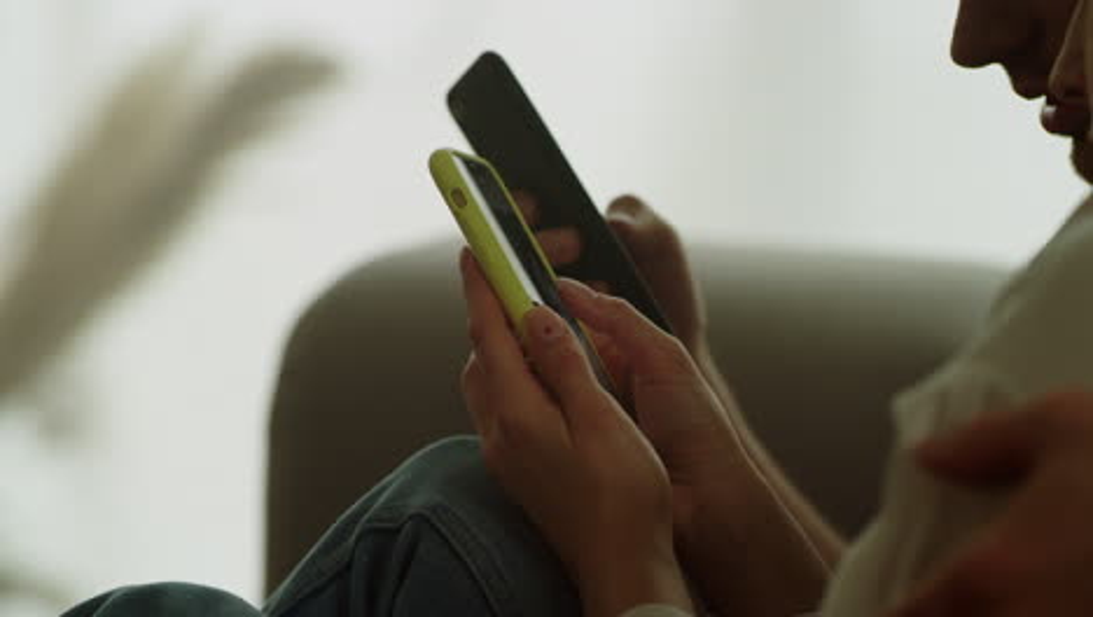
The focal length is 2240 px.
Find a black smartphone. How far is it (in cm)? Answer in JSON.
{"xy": [542, 174], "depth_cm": 99.3}
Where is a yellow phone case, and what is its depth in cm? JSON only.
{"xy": [500, 248], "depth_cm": 91.9}
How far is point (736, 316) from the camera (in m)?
1.176
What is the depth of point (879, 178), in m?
1.387
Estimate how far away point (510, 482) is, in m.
0.899
